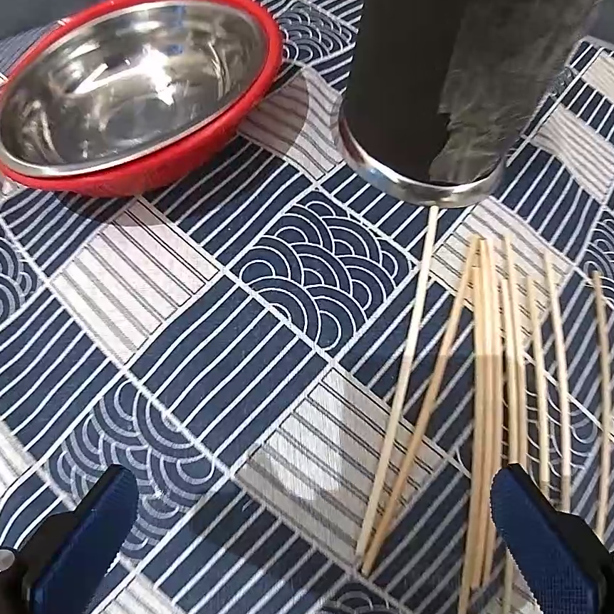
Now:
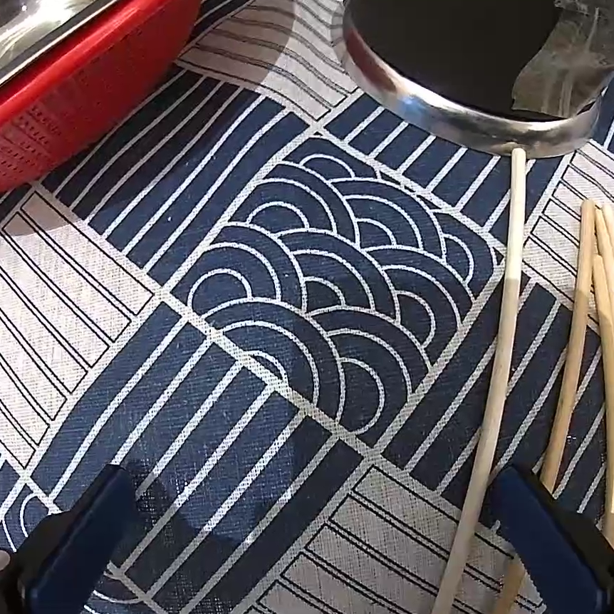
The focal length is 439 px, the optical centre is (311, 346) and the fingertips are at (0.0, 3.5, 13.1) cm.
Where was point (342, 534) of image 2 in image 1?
[316, 406]
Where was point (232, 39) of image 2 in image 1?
[268, 117]
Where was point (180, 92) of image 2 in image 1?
[235, 150]
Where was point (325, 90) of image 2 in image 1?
[323, 160]
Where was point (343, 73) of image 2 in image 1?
[335, 149]
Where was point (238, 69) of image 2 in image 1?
[272, 141]
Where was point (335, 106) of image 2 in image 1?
[328, 171]
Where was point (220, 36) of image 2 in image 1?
[260, 113]
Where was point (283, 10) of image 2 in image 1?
[301, 101]
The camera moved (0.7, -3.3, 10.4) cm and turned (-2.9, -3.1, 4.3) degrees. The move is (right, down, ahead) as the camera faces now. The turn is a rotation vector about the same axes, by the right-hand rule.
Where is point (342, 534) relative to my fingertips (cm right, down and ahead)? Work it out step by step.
In image 1: (316, 406)
Lens distortion: large, but it has little effect on this depth
Without the rotation = (316, 406) rotated by (2.9, 3.1, -4.3) degrees = (343, 382)
Parallax in y = 382 - 534 = -152 px
Pixels from centre = 382 - 346 = 36 px
Depth = (focal length · move down - pixels from centre · move ahead) / parallax = (439 · (-3.3) - 36 · 10.4) / (-152) = (-1448.7 - 374.4) / (-152) = -1823.1 / (-152) = 12.0 cm
Right of the camera ≈ 0.9 cm
Down from the camera ≈ 5.5 cm
From the fingertips = (right, down, depth) - fingertips = (0.9, 5.5, 12.0) - (0.0, 3.5, 13.1) = (0.9, 2.0, -1.1) cm
Is that point where the fingertips would close? maybe
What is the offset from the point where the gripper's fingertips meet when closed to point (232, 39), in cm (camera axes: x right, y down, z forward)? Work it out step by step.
In image 1: (268, 117)
Lens distortion: too large to triangulate
Depth by eye ≈ 14.3 cm
Right of the camera ≈ -3.2 cm
Down from the camera ≈ -12.3 cm
From the fingertips = (right, down, depth) - fingertips = (-3.2, -12.3, 14.3) - (0.0, 3.5, 13.1) = (-3.2, -15.8, 1.2) cm
Is that point where the fingertips would close? no
